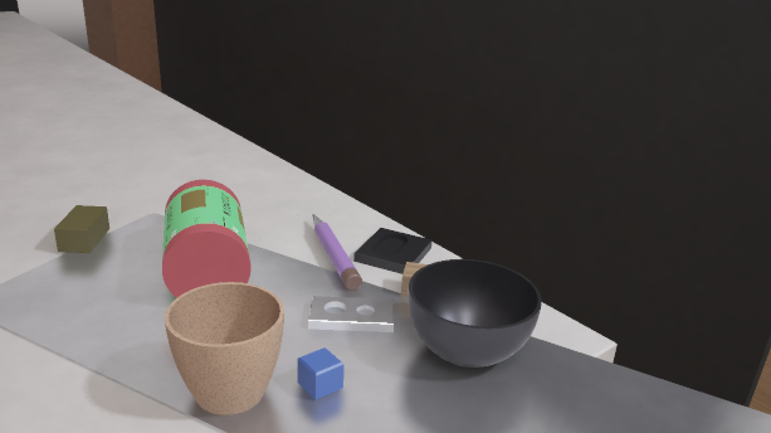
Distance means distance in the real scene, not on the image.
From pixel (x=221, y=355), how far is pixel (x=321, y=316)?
142mm.
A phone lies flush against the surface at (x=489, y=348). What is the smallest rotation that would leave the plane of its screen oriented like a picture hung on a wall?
12°.
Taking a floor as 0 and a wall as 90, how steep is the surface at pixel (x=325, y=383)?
90°.
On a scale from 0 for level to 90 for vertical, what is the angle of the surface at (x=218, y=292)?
87°.
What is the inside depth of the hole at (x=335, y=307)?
5mm.
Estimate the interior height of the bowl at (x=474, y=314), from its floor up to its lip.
48mm.
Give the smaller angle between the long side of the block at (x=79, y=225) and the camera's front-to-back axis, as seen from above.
1°.
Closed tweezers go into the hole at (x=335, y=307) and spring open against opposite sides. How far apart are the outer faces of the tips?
18mm.
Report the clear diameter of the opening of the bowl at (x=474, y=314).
92mm.
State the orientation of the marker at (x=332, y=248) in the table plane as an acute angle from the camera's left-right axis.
70°.
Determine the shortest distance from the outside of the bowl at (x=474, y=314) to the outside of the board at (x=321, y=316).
22mm.
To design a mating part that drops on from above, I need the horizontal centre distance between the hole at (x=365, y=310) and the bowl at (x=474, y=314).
87mm.
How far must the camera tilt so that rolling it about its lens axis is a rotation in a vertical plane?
25°.
